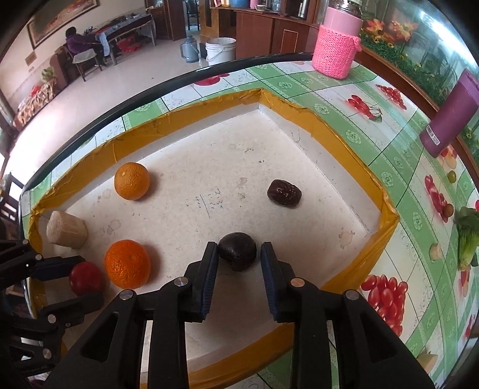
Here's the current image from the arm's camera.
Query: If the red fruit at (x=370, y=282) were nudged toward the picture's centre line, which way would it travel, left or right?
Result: left
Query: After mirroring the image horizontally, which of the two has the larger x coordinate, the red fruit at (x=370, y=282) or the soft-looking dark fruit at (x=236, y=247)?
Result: the soft-looking dark fruit
